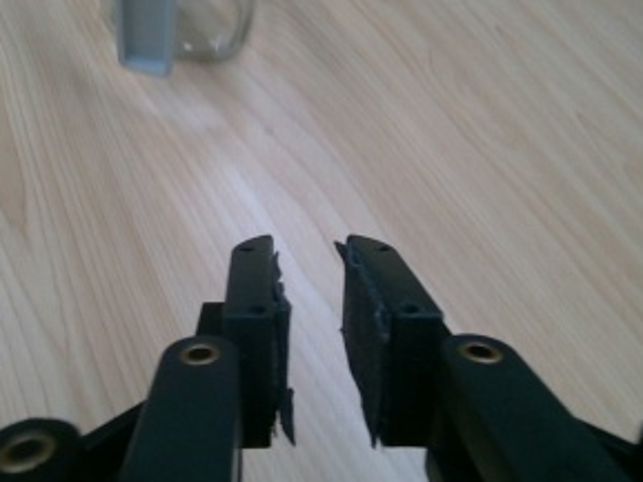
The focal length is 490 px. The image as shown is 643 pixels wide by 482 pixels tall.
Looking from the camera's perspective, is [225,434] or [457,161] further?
[457,161]

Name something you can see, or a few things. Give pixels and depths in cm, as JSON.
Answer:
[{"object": "jar", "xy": [221, 18], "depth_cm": 25.5}]

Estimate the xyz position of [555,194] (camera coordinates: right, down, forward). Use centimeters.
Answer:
(11.9, -2.4, 26.3)

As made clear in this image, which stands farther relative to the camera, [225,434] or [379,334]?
[379,334]

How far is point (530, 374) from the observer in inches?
2.71

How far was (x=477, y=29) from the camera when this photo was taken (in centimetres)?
31.7

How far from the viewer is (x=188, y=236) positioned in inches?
7.48

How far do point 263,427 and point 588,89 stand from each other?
31.9cm

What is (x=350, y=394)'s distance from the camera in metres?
0.180

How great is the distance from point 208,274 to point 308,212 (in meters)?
0.054

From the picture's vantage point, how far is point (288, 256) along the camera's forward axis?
200 millimetres

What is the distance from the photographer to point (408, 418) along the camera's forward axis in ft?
0.263

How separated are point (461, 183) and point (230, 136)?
116 mm

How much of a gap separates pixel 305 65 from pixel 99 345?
6.91 inches

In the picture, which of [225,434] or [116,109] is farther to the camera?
[116,109]

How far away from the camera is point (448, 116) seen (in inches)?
10.58

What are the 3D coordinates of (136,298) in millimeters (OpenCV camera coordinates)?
(-68, 21, 172)

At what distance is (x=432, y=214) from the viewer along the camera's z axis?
0.764 ft
